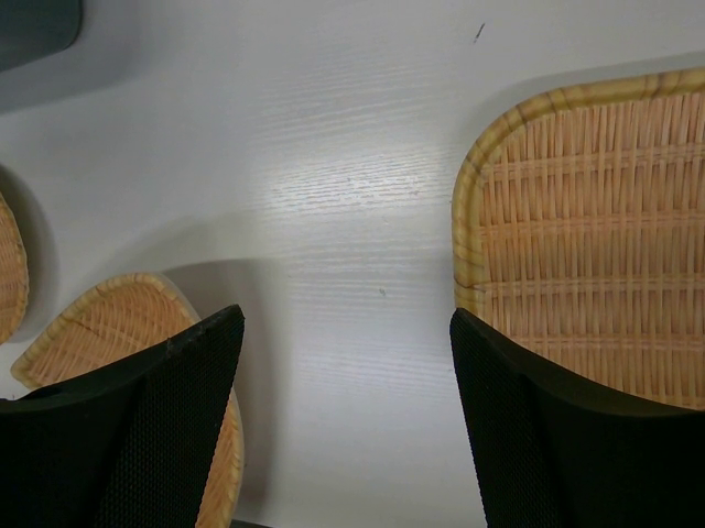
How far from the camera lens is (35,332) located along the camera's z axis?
1.321ft

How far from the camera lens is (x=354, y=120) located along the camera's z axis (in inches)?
10.42

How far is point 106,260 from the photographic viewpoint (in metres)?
0.356

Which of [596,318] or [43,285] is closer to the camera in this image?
[596,318]

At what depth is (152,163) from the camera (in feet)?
1.057

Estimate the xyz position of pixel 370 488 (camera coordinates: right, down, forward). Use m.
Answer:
(0.006, 0.163, 0.307)

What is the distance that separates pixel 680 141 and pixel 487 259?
10.3cm

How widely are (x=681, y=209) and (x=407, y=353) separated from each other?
0.551ft

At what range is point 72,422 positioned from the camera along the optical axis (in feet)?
0.208

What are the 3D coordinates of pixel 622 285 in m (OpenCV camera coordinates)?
(0.135, 0.013, 0.222)

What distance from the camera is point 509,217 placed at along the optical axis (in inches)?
9.03

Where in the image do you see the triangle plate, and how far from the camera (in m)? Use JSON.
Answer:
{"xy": [110, 318], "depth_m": 0.338}

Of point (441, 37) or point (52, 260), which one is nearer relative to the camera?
point (441, 37)

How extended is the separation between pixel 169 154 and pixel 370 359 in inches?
8.18

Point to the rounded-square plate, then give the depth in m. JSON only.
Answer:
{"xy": [595, 220], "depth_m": 0.219}

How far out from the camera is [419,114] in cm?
25.1

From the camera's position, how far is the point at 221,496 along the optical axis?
0.313m

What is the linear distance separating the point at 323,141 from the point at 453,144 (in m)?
0.082

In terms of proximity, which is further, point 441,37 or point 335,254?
point 335,254
